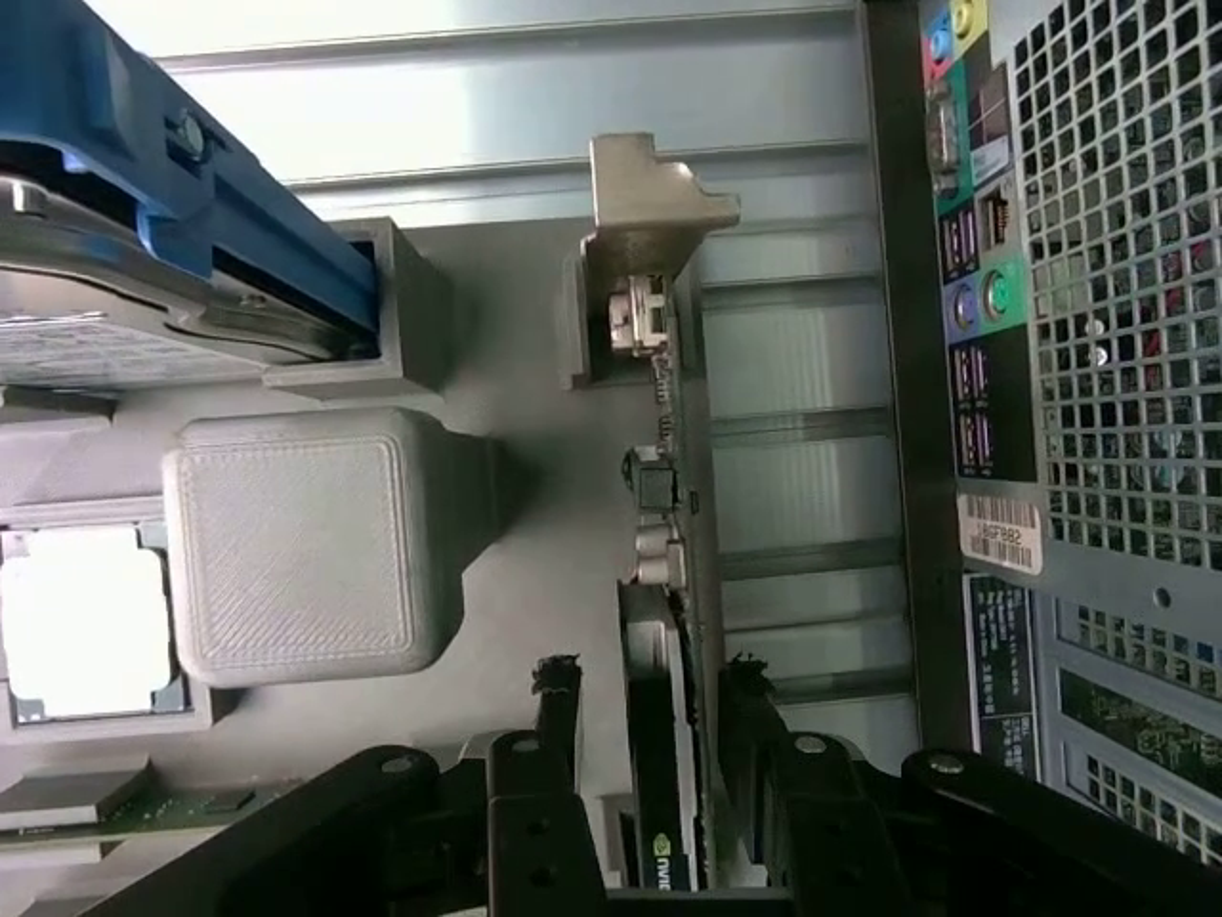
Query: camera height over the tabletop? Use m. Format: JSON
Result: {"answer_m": 0.220}
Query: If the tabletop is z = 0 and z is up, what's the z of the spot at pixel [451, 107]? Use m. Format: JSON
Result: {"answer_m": 0.000}
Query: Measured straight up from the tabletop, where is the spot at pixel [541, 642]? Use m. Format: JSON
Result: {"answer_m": 0.000}
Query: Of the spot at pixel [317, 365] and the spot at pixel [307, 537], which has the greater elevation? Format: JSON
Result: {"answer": "spot at pixel [307, 537]"}
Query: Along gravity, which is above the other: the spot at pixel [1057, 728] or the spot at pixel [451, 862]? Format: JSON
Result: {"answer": "spot at pixel [451, 862]"}
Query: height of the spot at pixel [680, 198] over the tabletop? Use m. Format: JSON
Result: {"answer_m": 0.123}
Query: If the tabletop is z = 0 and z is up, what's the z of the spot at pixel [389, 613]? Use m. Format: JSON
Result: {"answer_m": 0.142}
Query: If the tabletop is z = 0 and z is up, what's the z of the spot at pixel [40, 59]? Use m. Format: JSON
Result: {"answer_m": 0.152}
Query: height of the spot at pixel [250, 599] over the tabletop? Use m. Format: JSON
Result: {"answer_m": 0.142}
